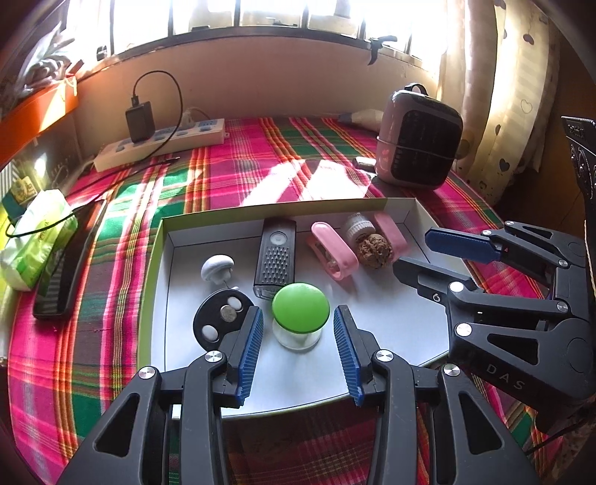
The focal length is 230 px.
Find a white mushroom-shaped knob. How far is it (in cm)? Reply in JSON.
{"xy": [217, 266], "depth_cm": 14.9}
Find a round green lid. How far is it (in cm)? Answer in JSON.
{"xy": [300, 307], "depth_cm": 12.8}
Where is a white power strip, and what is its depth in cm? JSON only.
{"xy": [196, 138], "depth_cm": 30.7}
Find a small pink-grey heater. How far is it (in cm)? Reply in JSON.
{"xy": [419, 138], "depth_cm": 22.5}
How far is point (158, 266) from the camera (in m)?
0.145
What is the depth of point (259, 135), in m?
0.363
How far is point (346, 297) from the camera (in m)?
0.170
